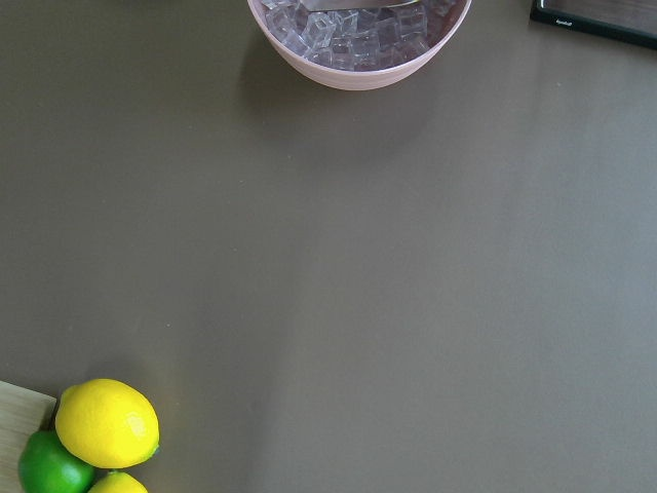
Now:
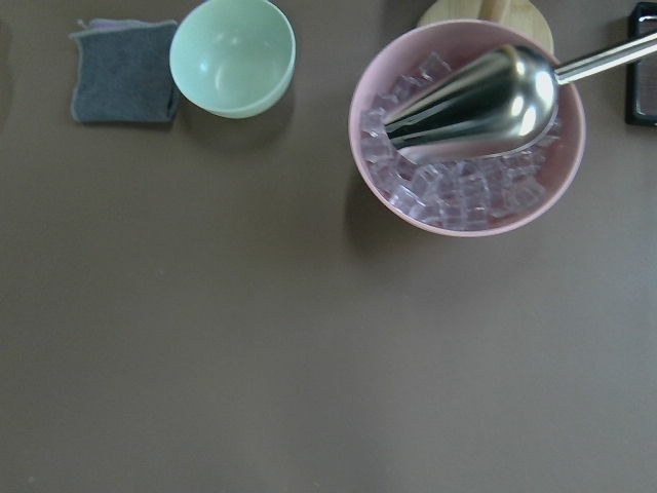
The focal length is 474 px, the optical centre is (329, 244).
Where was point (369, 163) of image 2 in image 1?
[265, 9]
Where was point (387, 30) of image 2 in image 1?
out of view
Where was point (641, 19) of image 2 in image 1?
out of view
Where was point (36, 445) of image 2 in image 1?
out of view
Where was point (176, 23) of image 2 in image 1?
out of view
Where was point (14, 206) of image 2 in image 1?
out of view
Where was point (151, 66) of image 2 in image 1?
out of view
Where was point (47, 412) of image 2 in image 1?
out of view
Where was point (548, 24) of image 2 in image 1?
out of view
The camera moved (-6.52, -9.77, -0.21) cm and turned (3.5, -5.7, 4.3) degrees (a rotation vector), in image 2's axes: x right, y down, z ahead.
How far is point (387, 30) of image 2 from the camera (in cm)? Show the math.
In image 1: out of view, so can't triangulate
Estimated depth ≈ 53.2 cm
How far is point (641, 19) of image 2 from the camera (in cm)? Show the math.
In image 1: out of view, so can't triangulate
Estimated depth ≈ 49.6 cm
